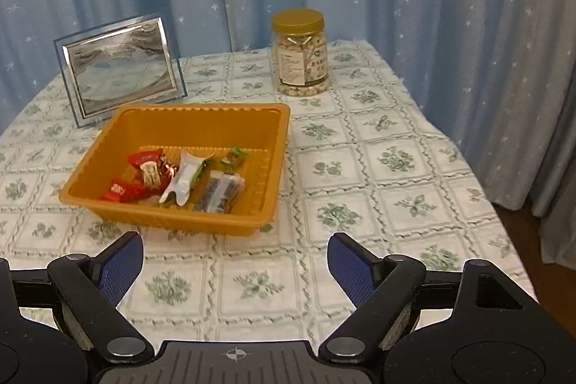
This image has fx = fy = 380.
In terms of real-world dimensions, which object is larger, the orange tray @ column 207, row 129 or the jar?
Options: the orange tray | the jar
the orange tray
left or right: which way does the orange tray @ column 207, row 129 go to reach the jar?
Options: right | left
right
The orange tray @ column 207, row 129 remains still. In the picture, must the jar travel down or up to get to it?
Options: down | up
down
